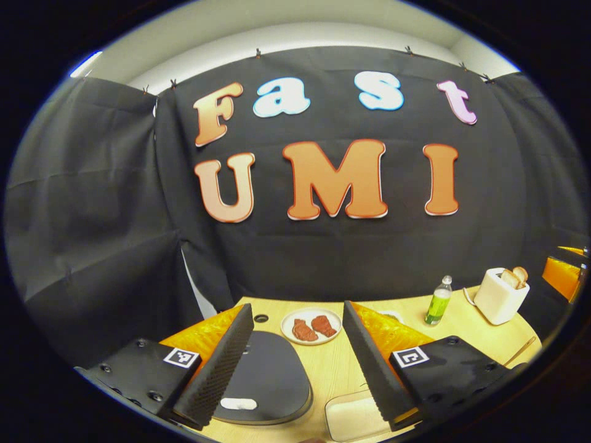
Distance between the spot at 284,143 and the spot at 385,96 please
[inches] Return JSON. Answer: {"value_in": 18.2}
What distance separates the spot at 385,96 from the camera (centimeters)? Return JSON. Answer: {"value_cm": 54.8}
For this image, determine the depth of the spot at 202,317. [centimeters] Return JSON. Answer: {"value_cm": 109.5}
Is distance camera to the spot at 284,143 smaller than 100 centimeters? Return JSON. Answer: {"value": true}
